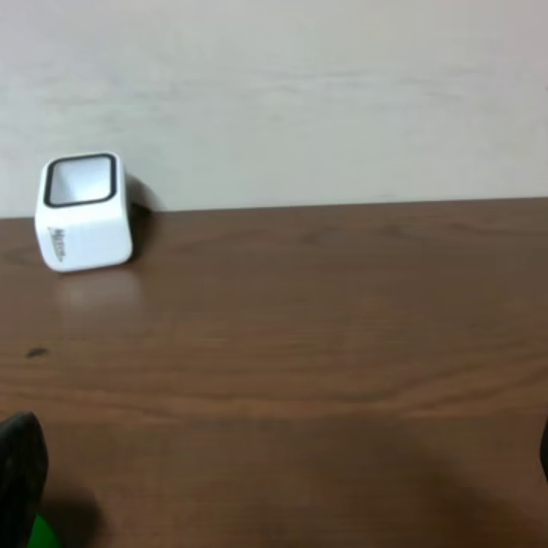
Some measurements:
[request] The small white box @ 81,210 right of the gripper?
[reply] No.
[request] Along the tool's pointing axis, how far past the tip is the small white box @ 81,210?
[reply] Something like 377 millimeters.
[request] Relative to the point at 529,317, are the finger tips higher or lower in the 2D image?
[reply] The finger tips are lower in the 2D image.
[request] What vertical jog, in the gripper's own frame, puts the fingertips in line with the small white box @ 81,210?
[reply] Shift 70 millimeters down.
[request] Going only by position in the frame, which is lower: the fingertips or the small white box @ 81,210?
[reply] In the frame, the fingertips appear lower than the small white box @ 81,210.
